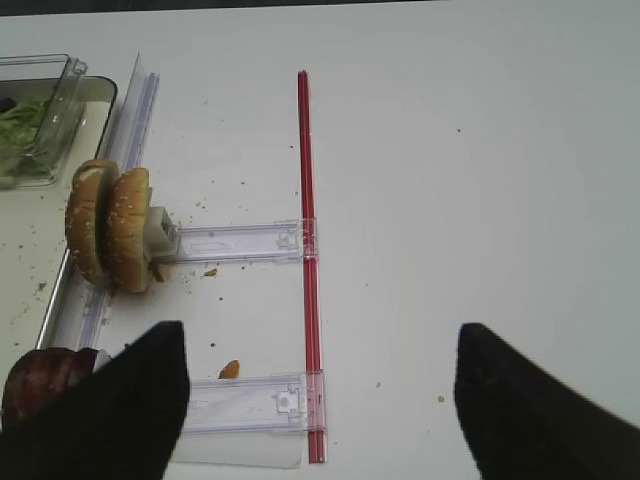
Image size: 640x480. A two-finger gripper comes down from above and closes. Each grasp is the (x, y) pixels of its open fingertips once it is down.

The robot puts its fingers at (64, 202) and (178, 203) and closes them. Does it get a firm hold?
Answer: Yes

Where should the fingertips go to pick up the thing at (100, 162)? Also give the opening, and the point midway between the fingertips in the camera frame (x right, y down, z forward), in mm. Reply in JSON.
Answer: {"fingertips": [[57, 235], [166, 194]], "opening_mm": 75, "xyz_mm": [-146, -8, 344]}

